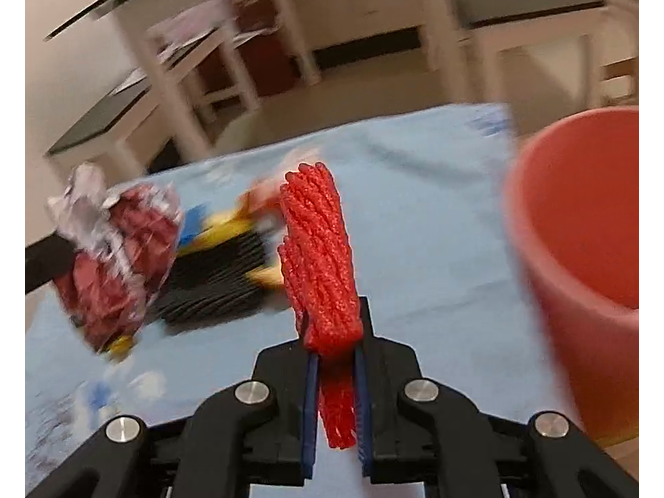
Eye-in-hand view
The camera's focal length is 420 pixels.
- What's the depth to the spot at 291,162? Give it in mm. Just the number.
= 368
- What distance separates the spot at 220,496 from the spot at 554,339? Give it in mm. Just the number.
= 247
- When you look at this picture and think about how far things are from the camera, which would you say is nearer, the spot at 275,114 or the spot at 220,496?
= spot at 220,496
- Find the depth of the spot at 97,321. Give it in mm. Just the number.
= 158
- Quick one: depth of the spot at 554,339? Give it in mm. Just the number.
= 242
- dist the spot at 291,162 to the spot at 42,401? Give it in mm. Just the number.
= 335
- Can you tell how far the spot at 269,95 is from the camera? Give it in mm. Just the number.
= 1885
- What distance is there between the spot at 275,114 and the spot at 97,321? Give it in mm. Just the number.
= 1699
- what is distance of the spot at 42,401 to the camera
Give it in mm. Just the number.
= 309
